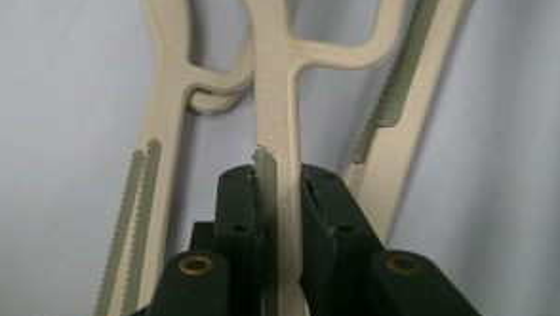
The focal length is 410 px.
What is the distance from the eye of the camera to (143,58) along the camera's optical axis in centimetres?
16.1

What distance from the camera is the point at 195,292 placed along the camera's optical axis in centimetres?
6.0

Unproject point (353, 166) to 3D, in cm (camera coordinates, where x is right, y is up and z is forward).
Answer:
(2.2, -0.3, 13.2)

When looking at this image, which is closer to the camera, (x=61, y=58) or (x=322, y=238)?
(x=322, y=238)

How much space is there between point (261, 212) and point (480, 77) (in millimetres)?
85

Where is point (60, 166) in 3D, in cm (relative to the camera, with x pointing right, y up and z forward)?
(-9.0, -0.3, 16.1)

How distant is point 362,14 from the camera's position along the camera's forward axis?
14.5cm

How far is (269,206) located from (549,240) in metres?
0.083

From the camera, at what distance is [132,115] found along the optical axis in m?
0.158

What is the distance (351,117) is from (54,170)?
11.9 cm

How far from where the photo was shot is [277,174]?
91mm

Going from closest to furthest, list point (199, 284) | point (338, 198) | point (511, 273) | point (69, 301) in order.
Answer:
point (199, 284)
point (338, 198)
point (511, 273)
point (69, 301)

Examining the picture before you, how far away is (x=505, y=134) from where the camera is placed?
0.128 meters

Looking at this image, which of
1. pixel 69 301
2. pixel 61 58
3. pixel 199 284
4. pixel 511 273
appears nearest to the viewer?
pixel 199 284

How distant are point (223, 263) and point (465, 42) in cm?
10.9

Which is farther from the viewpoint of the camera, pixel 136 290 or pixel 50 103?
pixel 50 103

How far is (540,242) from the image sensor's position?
4.78 inches

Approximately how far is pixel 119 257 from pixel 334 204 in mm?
98

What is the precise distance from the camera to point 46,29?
17.5cm

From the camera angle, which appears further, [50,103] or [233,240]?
[50,103]

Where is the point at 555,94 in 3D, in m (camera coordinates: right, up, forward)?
(0.078, 0.018, 0.128)

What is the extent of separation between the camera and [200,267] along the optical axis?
2.58 inches

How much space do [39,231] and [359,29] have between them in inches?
5.70
